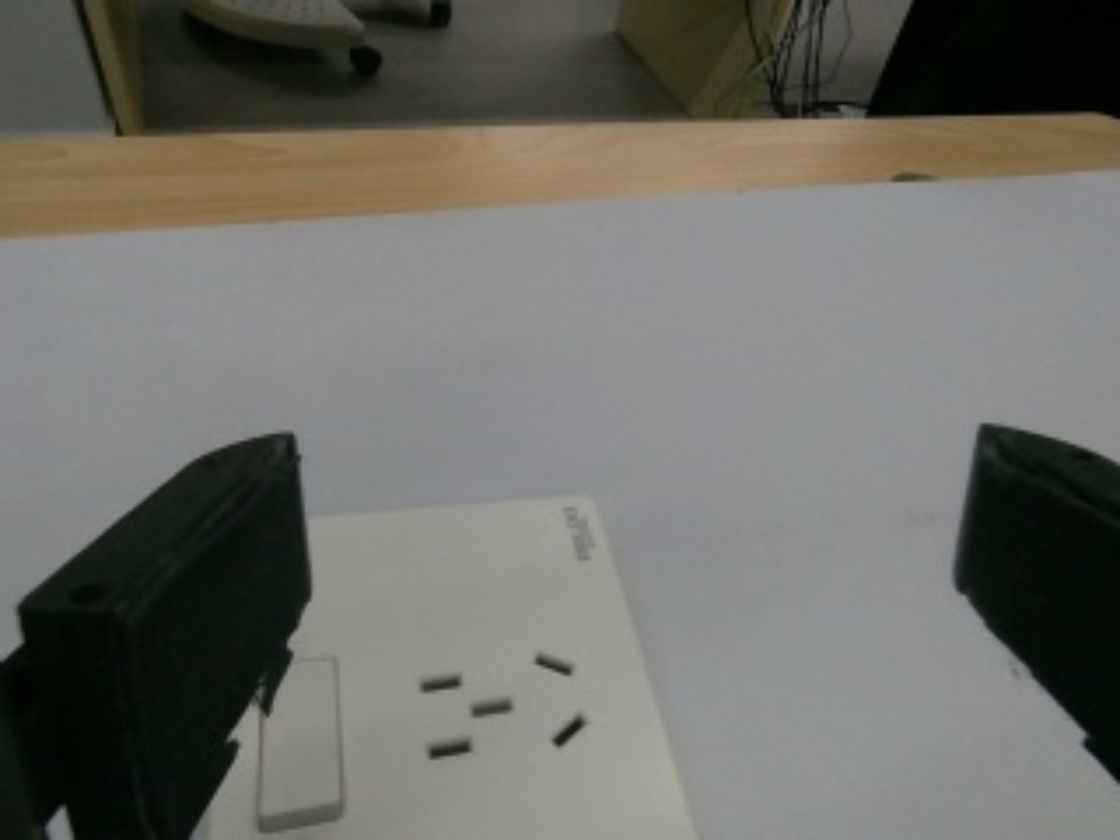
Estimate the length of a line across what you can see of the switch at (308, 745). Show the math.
Actual size ≈ 1.4 cm
Edges: (260, 745), (341, 745)
Apparent size = 341 - 260 = 81 px
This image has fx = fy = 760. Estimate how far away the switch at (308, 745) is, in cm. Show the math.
Distance = focal length * actual size / apparent size = 760 * 1.4 / 81 = 13.1 cm
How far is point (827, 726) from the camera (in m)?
0.185
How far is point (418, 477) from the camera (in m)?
0.213
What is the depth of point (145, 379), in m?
0.219
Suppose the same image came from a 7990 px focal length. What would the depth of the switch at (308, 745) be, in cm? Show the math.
Distance = focal length * actual size / apparent size = 7990 * 1.4 / 81 = 138.1 cm
